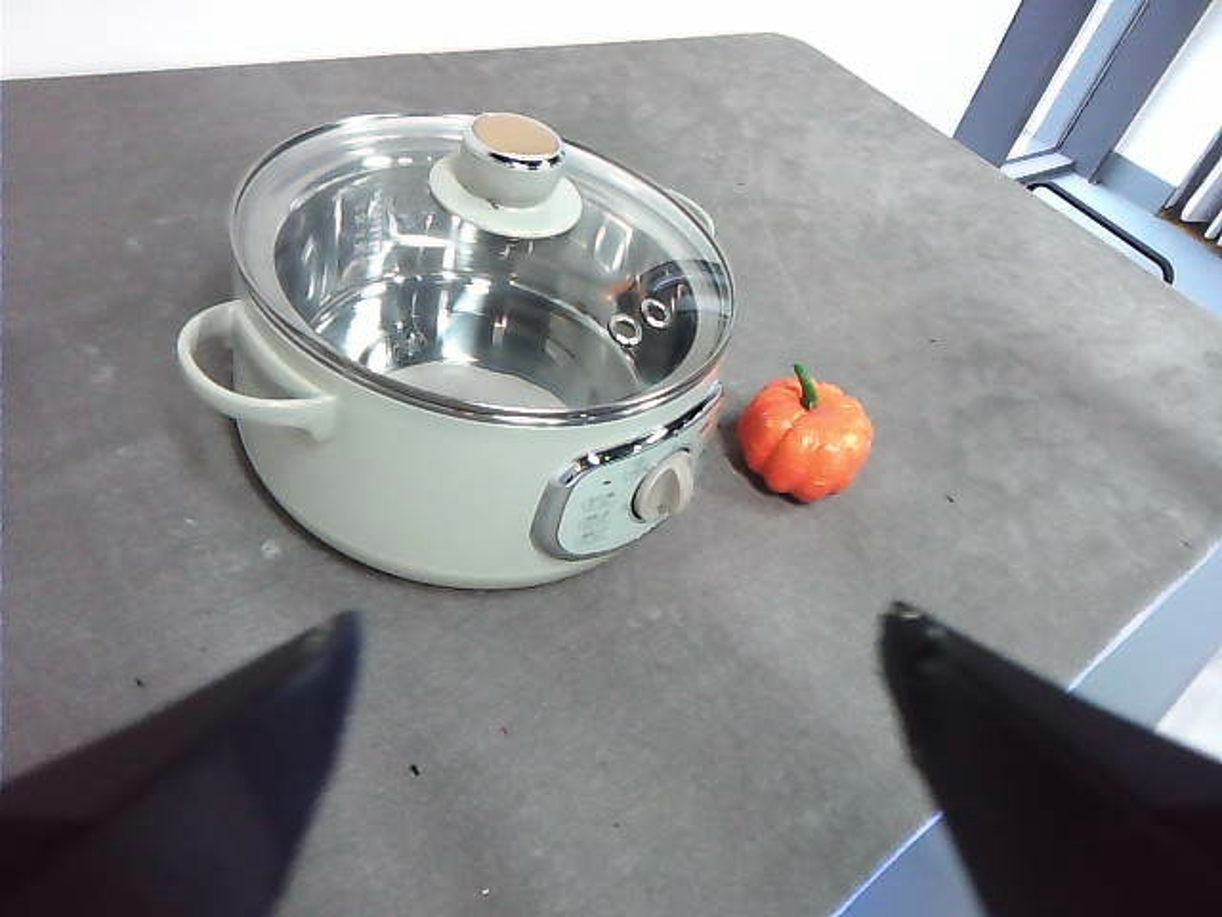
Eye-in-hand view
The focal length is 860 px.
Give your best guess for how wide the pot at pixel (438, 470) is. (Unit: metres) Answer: Roughly 0.226 metres
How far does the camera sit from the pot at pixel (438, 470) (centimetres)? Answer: Roughly 36.3 centimetres
